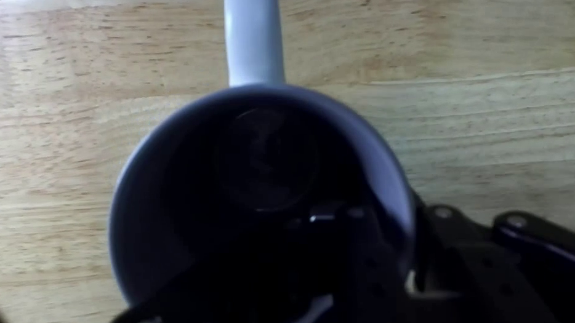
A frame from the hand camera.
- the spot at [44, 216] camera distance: 27.3 centimeters.
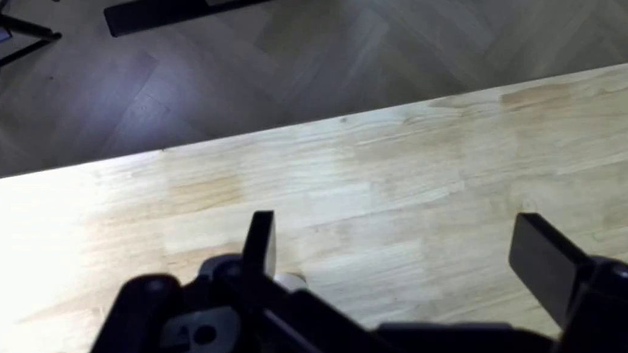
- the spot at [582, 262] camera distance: 12.5 centimeters.
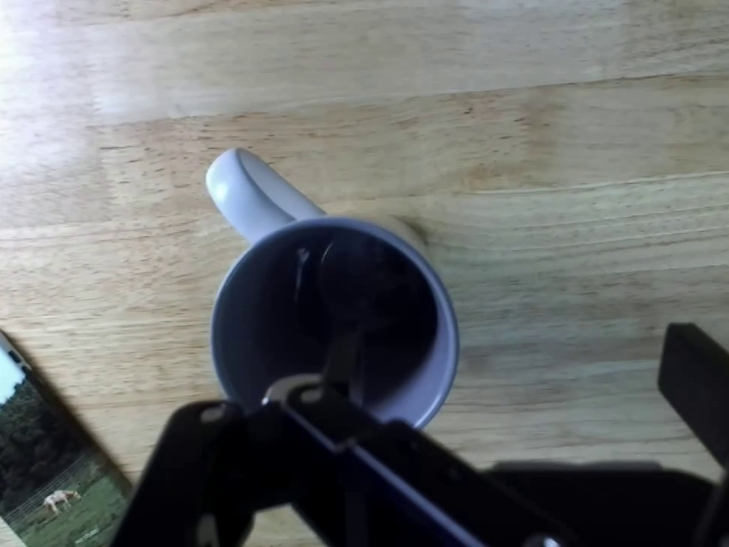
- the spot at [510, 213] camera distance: 29.9 centimeters.
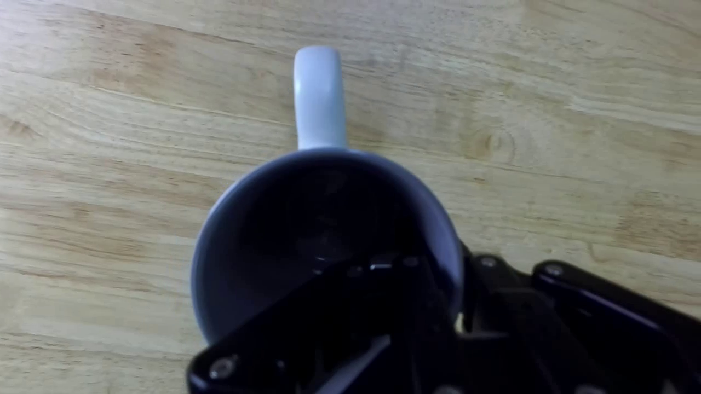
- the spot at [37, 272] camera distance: 31.6 centimeters.
